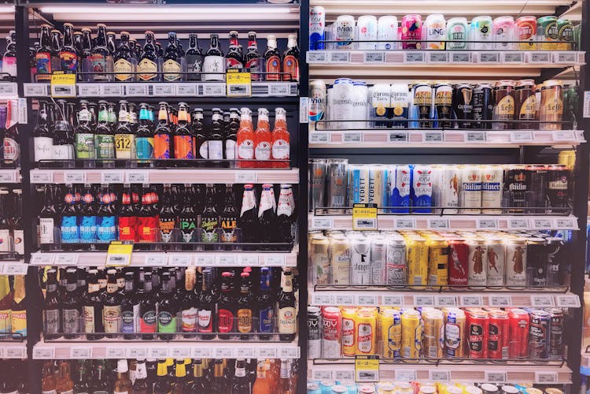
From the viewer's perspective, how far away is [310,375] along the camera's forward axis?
2.18 m

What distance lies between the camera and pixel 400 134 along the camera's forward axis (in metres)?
2.12

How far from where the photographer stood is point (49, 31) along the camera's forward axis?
239cm

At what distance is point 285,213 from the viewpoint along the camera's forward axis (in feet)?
7.76

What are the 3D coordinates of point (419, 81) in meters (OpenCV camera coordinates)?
(0.87, -0.80, 2.64)

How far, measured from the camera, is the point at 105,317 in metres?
2.29

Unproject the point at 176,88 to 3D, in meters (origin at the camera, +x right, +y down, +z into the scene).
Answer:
(-0.68, -0.62, 2.18)

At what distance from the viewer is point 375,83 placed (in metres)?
2.69

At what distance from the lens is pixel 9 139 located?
233 cm

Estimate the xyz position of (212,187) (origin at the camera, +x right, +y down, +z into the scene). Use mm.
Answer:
(-552, -61, 2553)

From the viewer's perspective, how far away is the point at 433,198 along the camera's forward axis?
2246mm

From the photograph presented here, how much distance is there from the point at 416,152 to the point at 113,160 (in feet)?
6.60

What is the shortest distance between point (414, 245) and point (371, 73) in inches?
46.5

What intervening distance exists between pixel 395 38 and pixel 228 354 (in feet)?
6.78

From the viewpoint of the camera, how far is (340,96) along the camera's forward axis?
7.14 ft

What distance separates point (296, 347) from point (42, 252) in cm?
159

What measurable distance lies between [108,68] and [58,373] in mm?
1944

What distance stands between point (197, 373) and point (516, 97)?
2.55 metres
